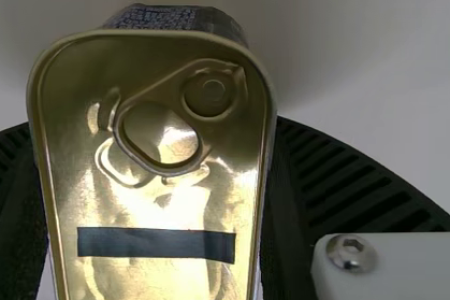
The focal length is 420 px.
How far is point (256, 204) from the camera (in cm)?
10.7
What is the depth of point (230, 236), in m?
0.111
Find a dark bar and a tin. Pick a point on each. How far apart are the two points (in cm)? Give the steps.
Dark bar: at (98, 241), depth ~ 11.5 cm
Tin: at (153, 116), depth ~ 9.9 cm
Difference in the image plane ~ 3.8 cm
Depth difference = 11.5 - 9.9 = 1.6 cm
Distance = sqrt(difference in the image plane**2 + depth difference**2) = sqrt(3.8**2 + 1.6**2) = 4.1 cm
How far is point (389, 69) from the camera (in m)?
0.137
